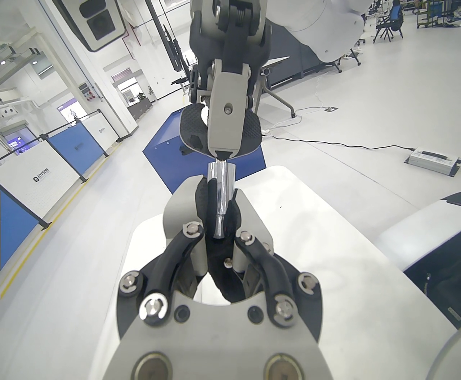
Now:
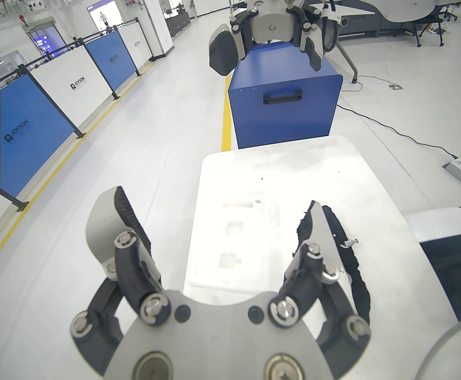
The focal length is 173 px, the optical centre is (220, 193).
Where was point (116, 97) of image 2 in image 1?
[84, 180]
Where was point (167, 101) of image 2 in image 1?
[132, 173]
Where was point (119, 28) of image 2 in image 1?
[82, 120]
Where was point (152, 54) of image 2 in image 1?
[119, 136]
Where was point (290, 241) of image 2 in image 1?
hidden
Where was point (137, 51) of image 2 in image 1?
[103, 136]
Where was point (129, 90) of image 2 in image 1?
[98, 171]
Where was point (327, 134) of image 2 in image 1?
[264, 167]
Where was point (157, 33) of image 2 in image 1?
[120, 118]
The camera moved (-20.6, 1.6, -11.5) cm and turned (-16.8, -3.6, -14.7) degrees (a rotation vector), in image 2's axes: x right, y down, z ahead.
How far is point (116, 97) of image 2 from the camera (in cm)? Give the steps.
Same point in image 1: (84, 180)
Lens distortion: too large to triangulate
Estimated depth ≈ 368.9 cm
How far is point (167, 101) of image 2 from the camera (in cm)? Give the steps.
Same point in image 1: (132, 173)
Lens distortion: small
With the camera's turn undone = (132, 173) rotated by (16.8, 3.6, 14.7) degrees = (152, 97)
Shift in x = 152 - 167 = -15 px
Pixels from centre = 152 - 220 = -68 px
Depth = (focal length · move right - pixels from centre · move ahead) / shift = (173 · (-20.6) - (-68) · (-11.5)) / (-15) = (-3563.8 - 782) / (-15) = -4345.8 / (-15) = 289.7 cm
